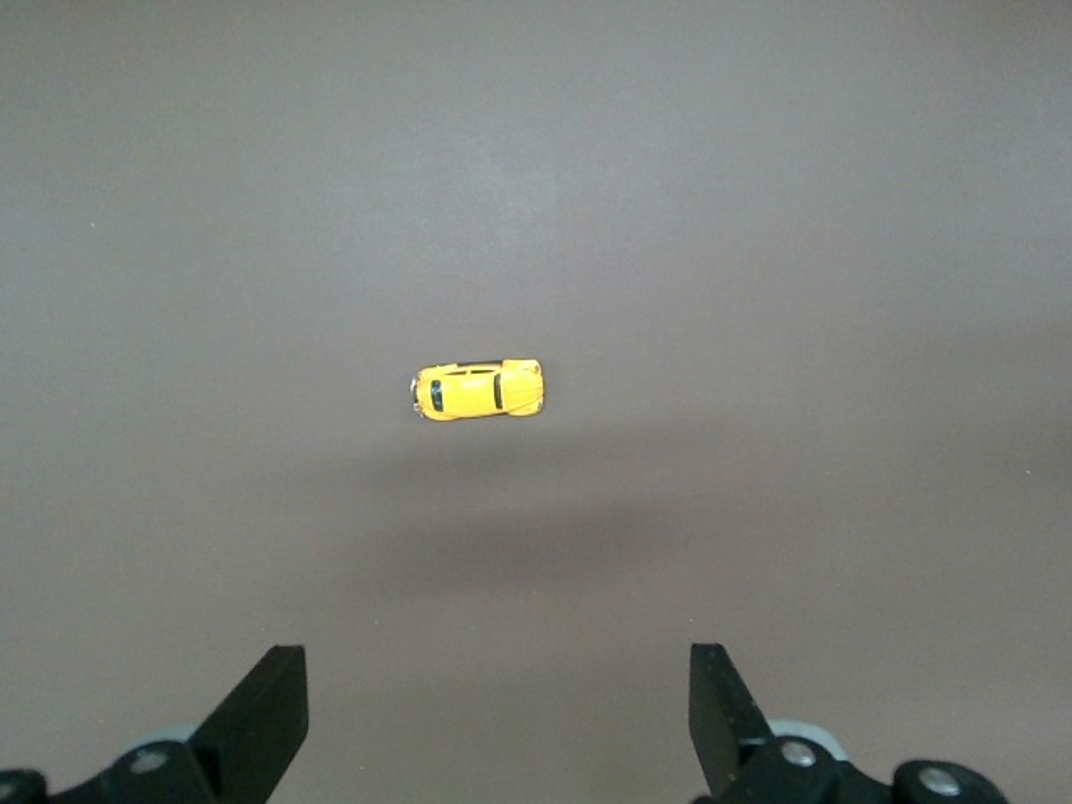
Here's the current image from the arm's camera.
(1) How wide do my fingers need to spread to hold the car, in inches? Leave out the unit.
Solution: 1.8
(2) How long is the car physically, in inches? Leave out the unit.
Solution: 4.3
